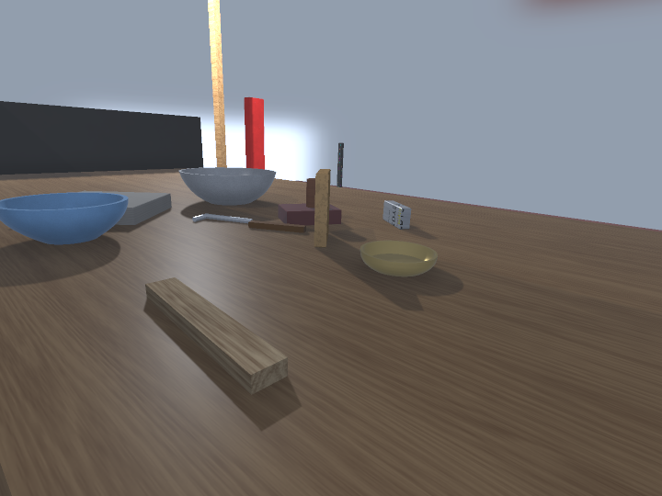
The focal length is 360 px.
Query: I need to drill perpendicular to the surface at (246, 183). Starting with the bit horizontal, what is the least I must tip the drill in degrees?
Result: About 23 degrees.
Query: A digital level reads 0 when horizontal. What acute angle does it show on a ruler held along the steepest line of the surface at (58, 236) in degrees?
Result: About 41 degrees.
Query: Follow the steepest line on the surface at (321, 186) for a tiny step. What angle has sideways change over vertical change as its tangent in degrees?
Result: About 0 degrees.
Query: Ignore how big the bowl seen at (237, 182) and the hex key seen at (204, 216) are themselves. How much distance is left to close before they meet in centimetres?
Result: About 5.8 centimetres.
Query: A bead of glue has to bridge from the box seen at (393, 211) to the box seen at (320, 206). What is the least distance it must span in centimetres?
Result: About 8.5 centimetres.
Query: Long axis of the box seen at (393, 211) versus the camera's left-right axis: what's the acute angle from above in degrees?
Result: About 77 degrees.
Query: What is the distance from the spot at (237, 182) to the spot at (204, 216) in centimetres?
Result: About 7.7 centimetres.
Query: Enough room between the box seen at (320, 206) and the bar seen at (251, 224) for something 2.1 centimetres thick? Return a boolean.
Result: False
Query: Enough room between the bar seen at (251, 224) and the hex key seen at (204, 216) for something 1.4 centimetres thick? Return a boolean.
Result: False
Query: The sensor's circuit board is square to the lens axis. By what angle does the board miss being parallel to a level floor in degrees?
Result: About 73 degrees.
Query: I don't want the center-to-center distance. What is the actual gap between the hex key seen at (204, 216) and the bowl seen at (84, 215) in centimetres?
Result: About 7.1 centimetres.
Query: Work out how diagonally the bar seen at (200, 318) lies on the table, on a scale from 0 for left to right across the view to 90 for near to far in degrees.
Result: About 46 degrees.
